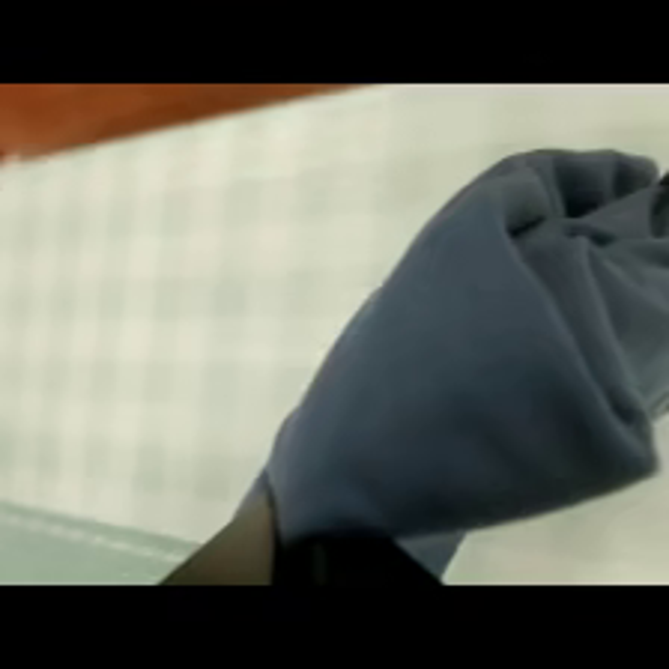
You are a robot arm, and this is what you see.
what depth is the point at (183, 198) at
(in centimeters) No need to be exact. Somewhere near 65cm.
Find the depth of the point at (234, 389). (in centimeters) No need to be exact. The camera is 60cm from the point at (234, 389).
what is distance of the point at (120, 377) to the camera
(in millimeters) About 691mm from the camera.
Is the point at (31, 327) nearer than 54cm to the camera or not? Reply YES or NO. NO
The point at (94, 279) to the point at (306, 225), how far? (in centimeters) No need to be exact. About 27cm apart.
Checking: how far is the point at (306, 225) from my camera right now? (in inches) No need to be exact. Looks like 22in.
